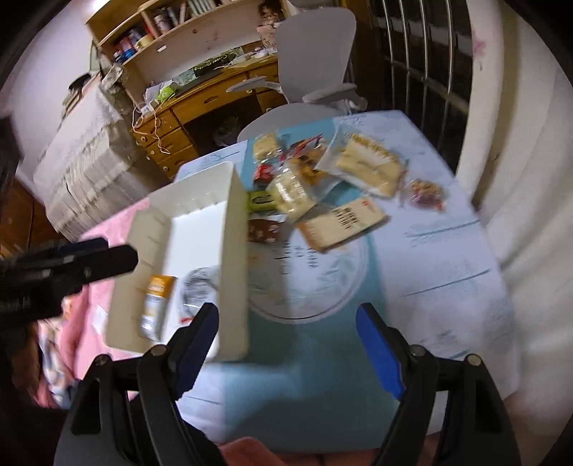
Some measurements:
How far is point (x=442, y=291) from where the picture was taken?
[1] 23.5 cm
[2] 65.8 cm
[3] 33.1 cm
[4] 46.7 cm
[1] 23.5 cm
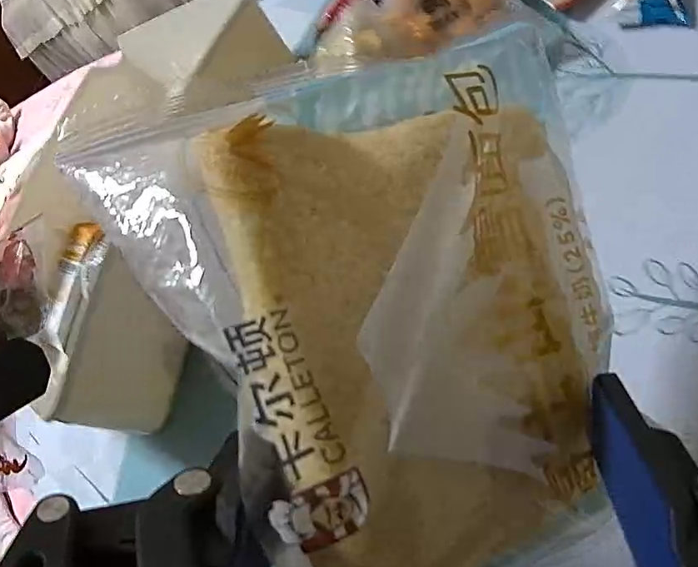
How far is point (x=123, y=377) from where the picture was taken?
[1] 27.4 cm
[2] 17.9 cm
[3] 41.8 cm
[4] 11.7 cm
[1] 27.4 cm
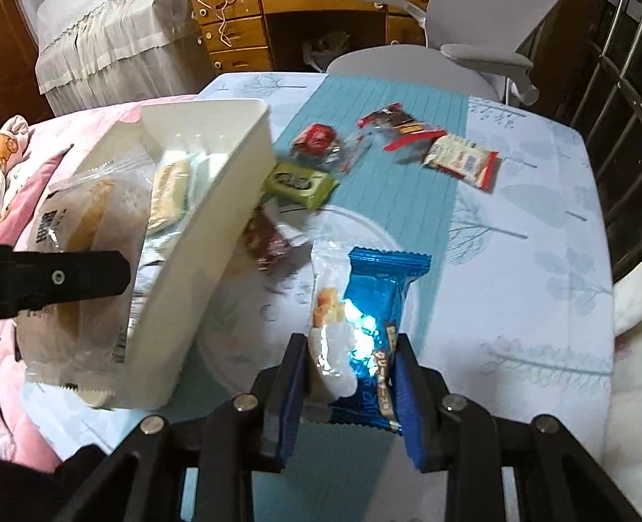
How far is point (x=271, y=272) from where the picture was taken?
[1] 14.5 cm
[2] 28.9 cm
[2] 28.9 cm
